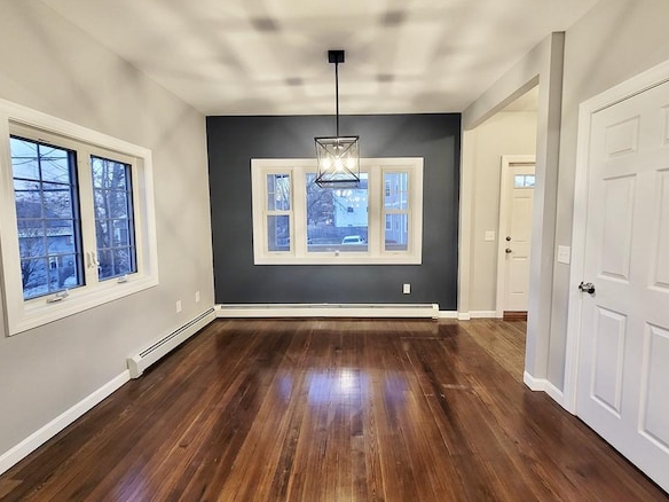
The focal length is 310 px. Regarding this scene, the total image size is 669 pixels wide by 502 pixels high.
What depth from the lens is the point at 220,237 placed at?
444 cm

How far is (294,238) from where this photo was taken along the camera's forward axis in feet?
14.5

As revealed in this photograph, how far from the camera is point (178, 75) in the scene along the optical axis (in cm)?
297

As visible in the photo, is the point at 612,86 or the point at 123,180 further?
the point at 123,180

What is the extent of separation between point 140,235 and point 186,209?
0.80 metres

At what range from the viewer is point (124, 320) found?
2.74 meters

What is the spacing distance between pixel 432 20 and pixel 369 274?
2.97m

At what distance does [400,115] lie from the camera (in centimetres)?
414

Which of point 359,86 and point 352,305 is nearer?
point 359,86

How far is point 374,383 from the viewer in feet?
8.72

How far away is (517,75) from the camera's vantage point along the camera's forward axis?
2678mm

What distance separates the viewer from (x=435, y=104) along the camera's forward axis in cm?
378

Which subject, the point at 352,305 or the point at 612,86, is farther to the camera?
the point at 352,305

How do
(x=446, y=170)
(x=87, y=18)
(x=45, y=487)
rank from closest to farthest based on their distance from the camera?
(x=45, y=487)
(x=87, y=18)
(x=446, y=170)

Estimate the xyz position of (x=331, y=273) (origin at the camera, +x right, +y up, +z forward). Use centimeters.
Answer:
(-4, -31, 441)

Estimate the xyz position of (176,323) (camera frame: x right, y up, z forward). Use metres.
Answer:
(-1.77, -0.81, 3.58)

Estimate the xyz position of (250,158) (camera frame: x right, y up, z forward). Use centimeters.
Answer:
(-115, 127, 430)

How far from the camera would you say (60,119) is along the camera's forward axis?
210 cm

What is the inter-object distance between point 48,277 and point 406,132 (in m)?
3.94

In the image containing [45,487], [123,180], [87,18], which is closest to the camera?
[45,487]

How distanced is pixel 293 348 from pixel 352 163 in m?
2.02

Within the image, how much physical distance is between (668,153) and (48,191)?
11.9 ft

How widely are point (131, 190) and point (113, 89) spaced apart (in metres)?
0.84
